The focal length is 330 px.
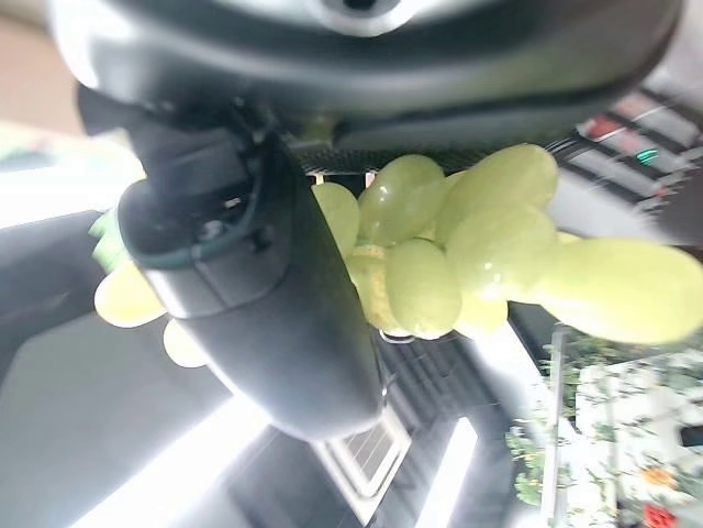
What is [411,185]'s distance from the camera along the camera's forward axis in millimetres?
90

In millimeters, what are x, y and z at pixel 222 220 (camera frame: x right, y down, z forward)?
(-19, -8, 50)

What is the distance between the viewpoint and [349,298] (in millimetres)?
67

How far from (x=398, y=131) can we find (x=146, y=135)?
0.038 m

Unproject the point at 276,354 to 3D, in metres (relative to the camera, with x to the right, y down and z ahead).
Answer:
(-0.013, 0.015, 0.062)

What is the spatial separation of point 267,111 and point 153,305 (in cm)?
7.0

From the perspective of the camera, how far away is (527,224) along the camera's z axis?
0.237 ft

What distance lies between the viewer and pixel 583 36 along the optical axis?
0.043m

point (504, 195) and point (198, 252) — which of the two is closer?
point (198, 252)

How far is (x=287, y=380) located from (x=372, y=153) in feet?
0.211

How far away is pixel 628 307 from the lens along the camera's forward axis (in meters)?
0.061

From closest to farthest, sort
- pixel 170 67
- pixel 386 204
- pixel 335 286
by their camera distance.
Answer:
pixel 170 67
pixel 335 286
pixel 386 204

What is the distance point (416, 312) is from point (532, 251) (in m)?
0.031

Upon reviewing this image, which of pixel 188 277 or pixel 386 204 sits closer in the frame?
pixel 188 277

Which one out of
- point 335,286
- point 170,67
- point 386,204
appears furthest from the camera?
point 386,204

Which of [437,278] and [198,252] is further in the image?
[437,278]

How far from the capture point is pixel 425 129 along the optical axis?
54 millimetres

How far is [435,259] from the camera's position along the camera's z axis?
0.087 metres

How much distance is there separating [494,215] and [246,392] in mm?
67

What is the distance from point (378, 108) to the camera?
0.050 meters

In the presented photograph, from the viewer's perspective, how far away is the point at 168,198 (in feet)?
0.168

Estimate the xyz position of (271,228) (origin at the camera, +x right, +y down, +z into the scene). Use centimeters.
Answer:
(-1.1, -0.7, 5.1)
